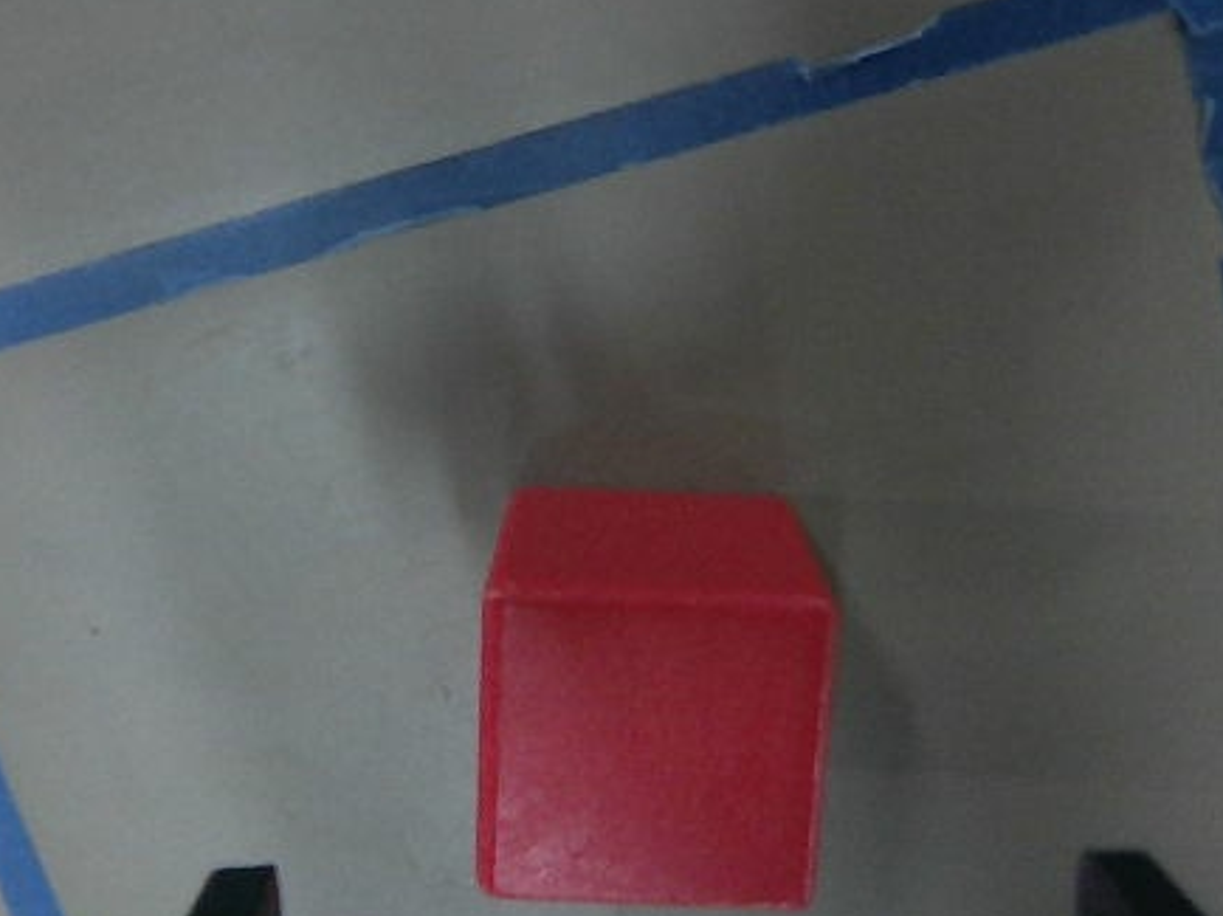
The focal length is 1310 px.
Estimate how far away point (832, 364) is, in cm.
22.0
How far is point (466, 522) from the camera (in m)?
0.229
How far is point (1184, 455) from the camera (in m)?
0.221
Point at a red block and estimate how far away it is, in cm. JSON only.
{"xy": [655, 697], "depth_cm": 18.4}
